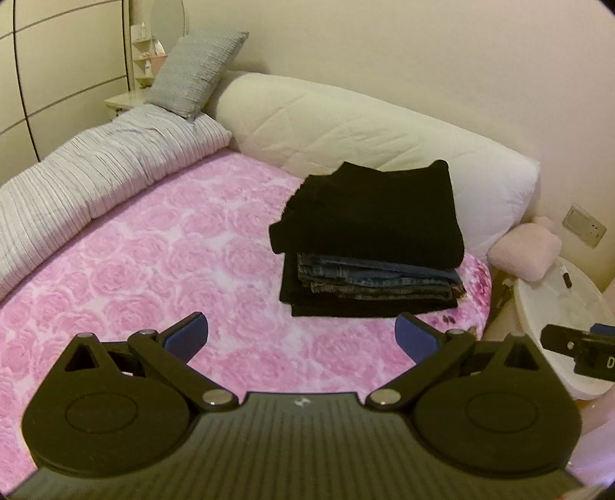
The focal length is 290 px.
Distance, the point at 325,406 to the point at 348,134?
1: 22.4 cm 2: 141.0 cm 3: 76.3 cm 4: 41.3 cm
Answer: 3: 76.3 cm
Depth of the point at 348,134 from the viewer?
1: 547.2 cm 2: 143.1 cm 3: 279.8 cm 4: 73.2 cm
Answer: 4: 73.2 cm
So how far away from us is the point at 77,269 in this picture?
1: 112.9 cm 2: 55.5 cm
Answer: 2: 55.5 cm
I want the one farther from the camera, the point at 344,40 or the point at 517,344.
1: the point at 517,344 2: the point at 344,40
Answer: 2: the point at 344,40
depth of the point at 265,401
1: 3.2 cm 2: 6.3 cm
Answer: 2: 6.3 cm
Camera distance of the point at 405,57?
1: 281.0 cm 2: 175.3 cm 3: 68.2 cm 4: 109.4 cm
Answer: 3: 68.2 cm
